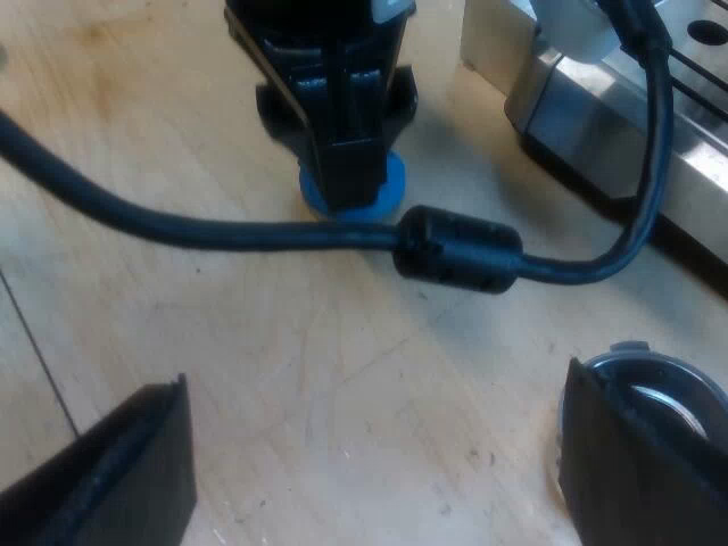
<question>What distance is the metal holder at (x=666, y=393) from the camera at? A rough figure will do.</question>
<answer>25cm</answer>
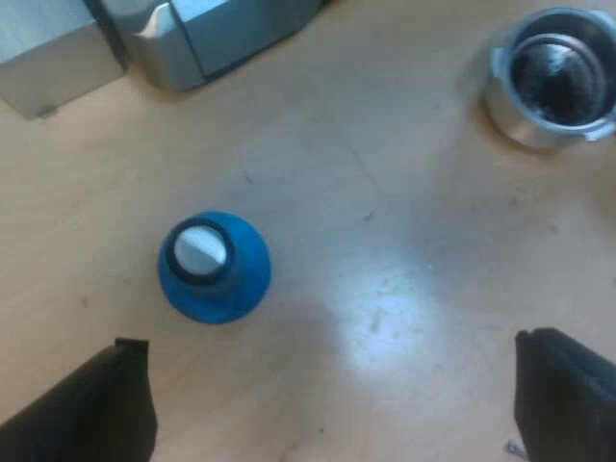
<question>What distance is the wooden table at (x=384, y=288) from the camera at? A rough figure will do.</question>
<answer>28cm</answer>
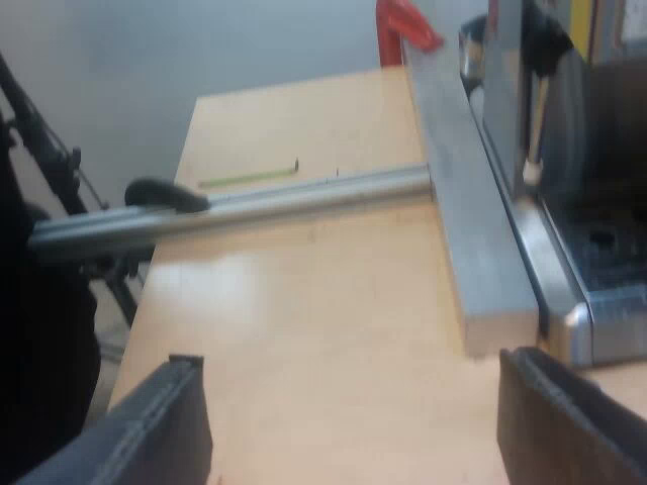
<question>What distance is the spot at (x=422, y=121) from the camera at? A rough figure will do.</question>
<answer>60cm</answer>
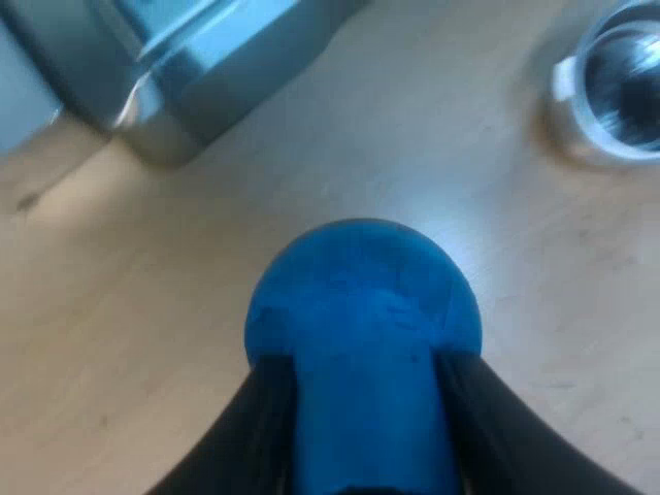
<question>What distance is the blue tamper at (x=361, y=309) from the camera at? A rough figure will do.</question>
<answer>11cm</answer>
